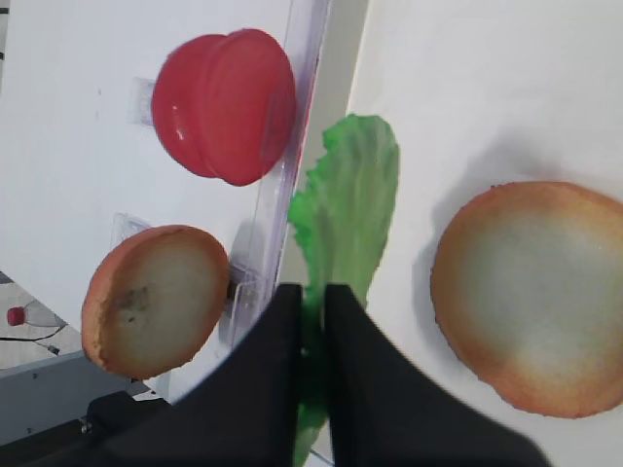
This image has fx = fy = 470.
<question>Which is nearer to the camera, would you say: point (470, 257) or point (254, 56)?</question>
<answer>point (470, 257)</answer>
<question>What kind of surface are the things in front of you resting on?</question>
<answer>They are resting on a plain white surface, like a tabletop.</answer>
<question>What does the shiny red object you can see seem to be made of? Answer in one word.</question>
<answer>Plastic</answer>
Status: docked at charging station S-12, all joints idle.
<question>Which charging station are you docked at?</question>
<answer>Charging station S-12.</answer>
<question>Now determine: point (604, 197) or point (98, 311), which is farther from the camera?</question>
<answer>point (98, 311)</answer>
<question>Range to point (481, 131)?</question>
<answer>about 0.234 metres</answer>
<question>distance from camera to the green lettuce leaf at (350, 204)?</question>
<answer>about 0.133 metres</answer>
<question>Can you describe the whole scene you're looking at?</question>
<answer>I see a white surface with what looks like toy food on it, including a shiny red piece and two rounded pieces with brown edges and pale faces. A green, leaf-like piece with a wavy edge is in the middle, partly hidden by my dark gripper. Some dark and grey items are visible past the edge of the surface at the lower left.</answer>
